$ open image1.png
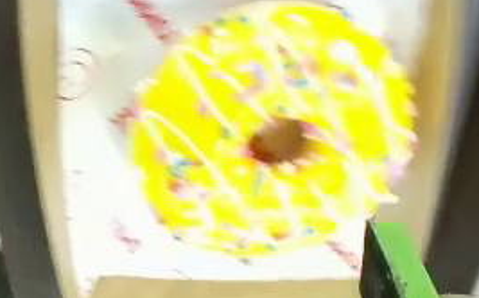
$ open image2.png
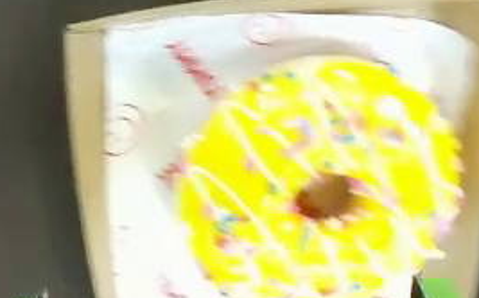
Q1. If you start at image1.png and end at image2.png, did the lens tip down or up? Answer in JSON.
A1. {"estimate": "up"}

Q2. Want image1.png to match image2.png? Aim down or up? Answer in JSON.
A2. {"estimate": "up"}

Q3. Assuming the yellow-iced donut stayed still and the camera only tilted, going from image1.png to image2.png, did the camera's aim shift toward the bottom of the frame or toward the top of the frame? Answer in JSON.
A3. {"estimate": "toward the top of the frame"}

